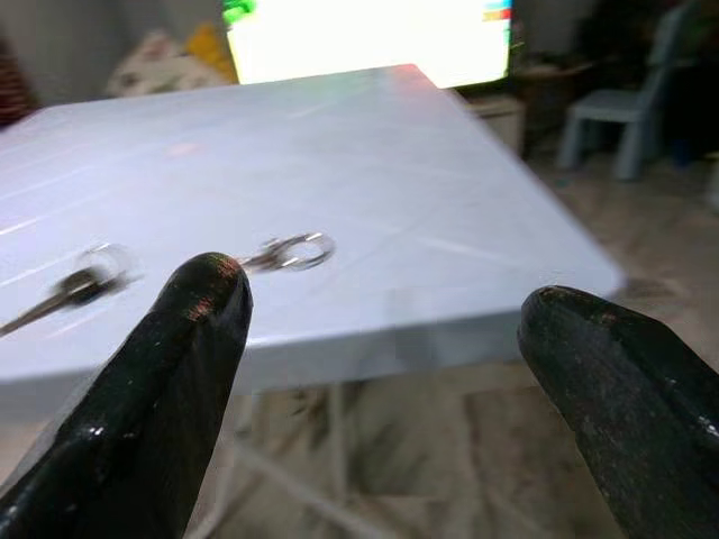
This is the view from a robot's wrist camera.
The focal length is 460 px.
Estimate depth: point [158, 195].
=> About 49.9 cm.
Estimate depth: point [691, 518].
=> About 6.1 cm.
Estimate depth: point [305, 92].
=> About 86.6 cm.
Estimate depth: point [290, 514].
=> About 89.0 cm.
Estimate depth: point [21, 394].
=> About 29.3 cm.
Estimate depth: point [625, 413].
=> About 7.0 cm.
